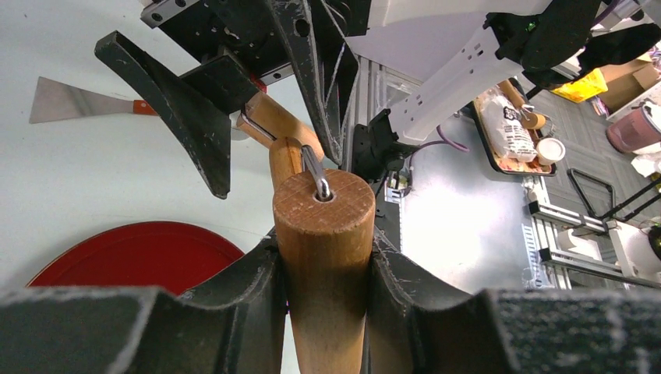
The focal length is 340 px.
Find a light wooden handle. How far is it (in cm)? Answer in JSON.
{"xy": [324, 230], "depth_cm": 9.3}
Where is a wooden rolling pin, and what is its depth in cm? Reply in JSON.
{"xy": [278, 122], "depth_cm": 22.3}
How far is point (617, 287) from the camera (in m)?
0.849
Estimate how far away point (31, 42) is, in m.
0.519
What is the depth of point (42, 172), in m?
0.450
